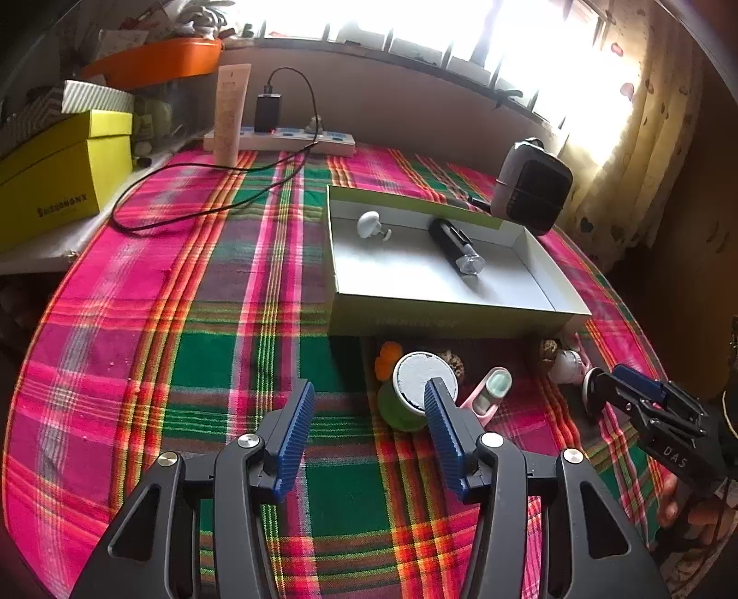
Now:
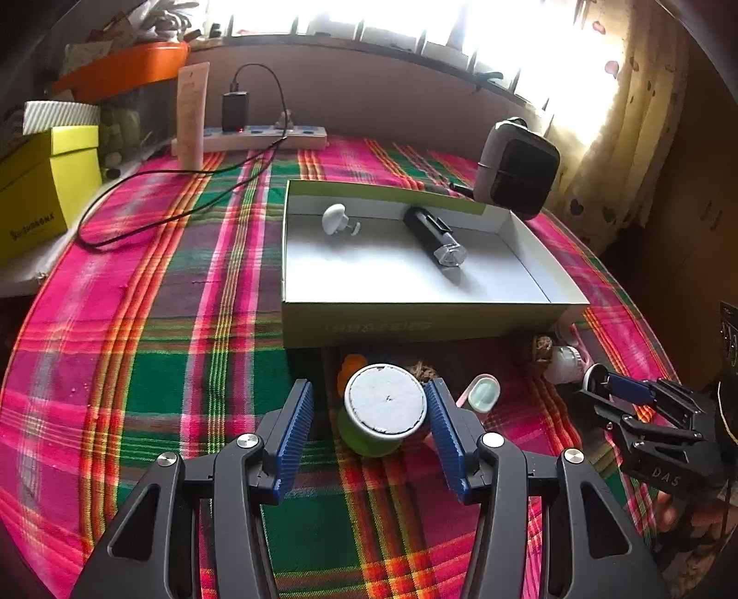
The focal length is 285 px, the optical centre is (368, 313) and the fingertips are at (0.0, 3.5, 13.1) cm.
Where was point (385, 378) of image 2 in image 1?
[424, 363]
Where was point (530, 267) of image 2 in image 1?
[539, 279]
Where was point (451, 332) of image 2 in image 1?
[471, 331]
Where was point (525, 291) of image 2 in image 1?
[535, 301]
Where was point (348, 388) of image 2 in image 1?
[396, 368]
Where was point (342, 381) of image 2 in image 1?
[383, 365]
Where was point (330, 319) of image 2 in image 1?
[373, 311]
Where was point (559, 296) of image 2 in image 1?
[565, 306]
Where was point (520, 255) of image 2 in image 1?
[532, 268]
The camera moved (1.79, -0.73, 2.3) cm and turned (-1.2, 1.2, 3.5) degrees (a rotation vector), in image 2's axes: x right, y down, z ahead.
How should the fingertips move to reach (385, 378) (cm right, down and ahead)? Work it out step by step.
Same point in image 1: (424, 363)
Lens distortion: small
Corrected for the turn = (424, 363) rotated by (1.2, -1.2, -3.5) degrees = (420, 353)
Shift in x = 420 − 385 = 35 px
Pixels from centre = 420 − 368 = 52 px
Depth = (focal length × move right − pixels from centre × move ahead) / shift = (285 × 1.79 − 52 × 2.3) / 35 = (510.15 − 119.6) / 35 = 390.55 / 35 = 11.2 cm
Right of the camera = (x − centre x) × depth / focal length = (385 − 368) × 11.2 / 285 = 0.7 cm
Down from the camera = (y − centre y) × depth / focal length = (378 − 313) × 11.2 / 285 = 2.6 cm
From the fingertips = (right, down, depth) − fingertips = (0.7, 2.6, 11.2) − (0.0, 3.5, 13.1) = (0.7, -0.9, -1.9) cm
Would the fingertips close on that exact spot? maybe
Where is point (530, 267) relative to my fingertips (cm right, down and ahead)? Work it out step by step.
Same point in image 1: (539, 279)
Lens distortion: too large to triangulate
Depth by eye ≈ 26.0 cm
Right of the camera ≈ 16.8 cm
Down from the camera ≈ -4.8 cm
From the fingertips = (right, down, depth) − fingertips = (16.8, -4.8, 26.0) − (0.0, 3.5, 13.1) = (16.8, -8.3, 12.9) cm
Would the fingertips close on that exact spot? no
